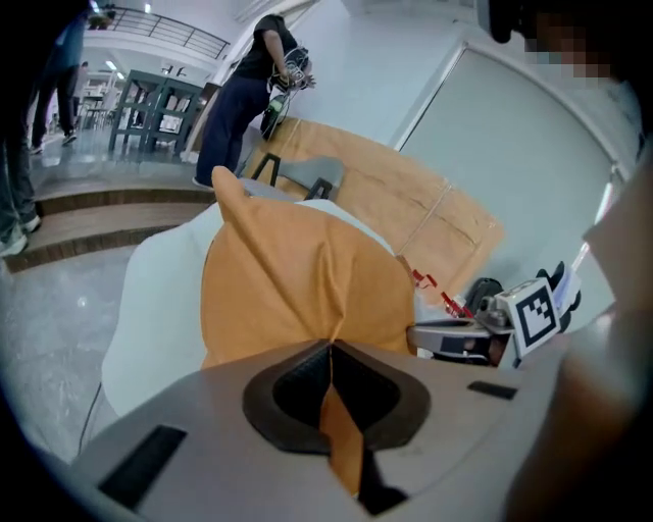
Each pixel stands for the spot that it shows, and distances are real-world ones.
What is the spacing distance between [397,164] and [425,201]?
27.3 centimetres

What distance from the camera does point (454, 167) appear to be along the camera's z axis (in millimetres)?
760

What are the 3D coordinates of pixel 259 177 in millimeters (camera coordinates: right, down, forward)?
(-534, -646, 1049)

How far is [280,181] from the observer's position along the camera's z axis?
112.1cm

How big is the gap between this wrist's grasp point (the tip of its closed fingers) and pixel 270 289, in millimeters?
63

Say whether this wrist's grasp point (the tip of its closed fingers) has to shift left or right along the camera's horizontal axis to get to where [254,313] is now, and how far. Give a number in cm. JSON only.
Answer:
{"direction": "left", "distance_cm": 6.8}

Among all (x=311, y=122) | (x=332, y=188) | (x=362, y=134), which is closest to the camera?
(x=332, y=188)

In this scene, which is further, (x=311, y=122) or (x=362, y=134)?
(x=311, y=122)

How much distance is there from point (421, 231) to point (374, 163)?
1.636 feet

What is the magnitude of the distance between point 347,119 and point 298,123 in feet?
1.404

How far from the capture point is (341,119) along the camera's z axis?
2.904ft

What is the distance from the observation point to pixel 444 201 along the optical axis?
69.0cm

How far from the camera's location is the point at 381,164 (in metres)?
0.810

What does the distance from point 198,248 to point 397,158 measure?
3.346ft

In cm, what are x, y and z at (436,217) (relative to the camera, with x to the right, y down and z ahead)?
(59.3, -23.8, 72.7)

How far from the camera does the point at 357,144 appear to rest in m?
0.847

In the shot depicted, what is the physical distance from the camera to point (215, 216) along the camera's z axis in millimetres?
303

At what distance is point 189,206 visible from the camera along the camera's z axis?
2.757 feet

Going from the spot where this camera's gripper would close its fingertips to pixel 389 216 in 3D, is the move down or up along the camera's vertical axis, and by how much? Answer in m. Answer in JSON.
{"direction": "up", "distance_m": 0.314}

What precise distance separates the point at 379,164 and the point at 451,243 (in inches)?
24.41

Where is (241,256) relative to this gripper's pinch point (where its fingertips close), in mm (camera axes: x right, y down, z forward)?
(-83, -57, 11)

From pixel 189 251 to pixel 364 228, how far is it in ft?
1.659

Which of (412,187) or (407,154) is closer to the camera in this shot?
(412,187)

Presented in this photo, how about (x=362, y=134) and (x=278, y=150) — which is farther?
(x=278, y=150)

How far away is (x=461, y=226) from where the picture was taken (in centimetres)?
66.8

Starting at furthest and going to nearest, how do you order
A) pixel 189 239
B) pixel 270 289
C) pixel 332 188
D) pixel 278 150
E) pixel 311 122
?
pixel 278 150
pixel 311 122
pixel 332 188
pixel 189 239
pixel 270 289

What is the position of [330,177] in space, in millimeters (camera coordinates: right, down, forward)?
(10, -513, 879)
